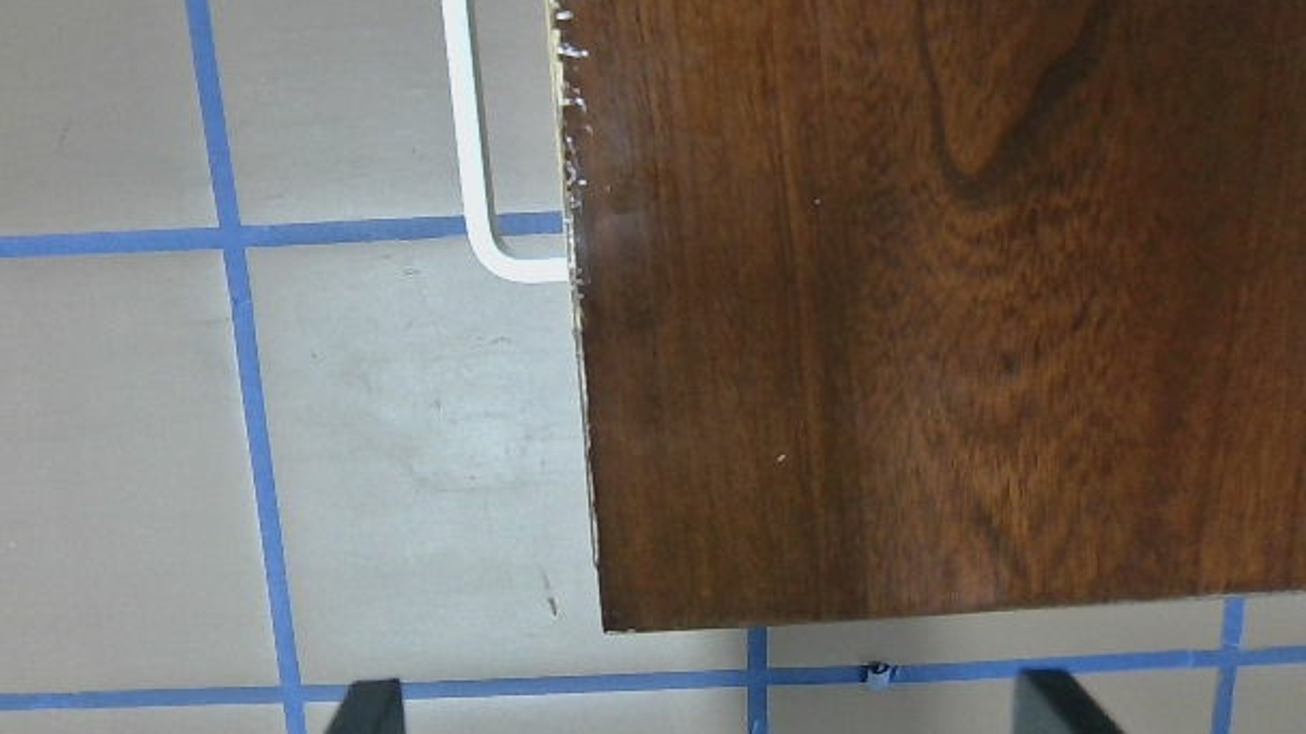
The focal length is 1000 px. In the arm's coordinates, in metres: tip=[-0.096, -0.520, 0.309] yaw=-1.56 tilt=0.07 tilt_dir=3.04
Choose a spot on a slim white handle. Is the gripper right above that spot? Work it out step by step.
Slim white handle: at (512, 269)
Where the gripper would land: (676, 479)
Gap right in the picture ≈ -0.048 m
Gap up in the picture ≈ 0.052 m
Picture right, in the arm's axes = (cos(yaw), sin(yaw)) = (cos(-1.56), sin(-1.56)) = (0.011, -1.000)
Picture up, in the arm's axes = (-sin(yaw), cos(yaw)) = (1.000, 0.011)
Move = gap right * picture right + gap up * picture up = -0.048 * (0.011, -1.000) + 0.052 * (1.000, 0.011) = (0.051, 0.049) m
Goal = tip + move = (-0.096, -0.520) + (0.051, 0.049) = (-0.045, -0.471) m
Length of the move = sqrt(0.051^2 + 0.049^2) = 0.071 m
Lined up (within 0.02 m)? 0.071 >= 0.02, so no
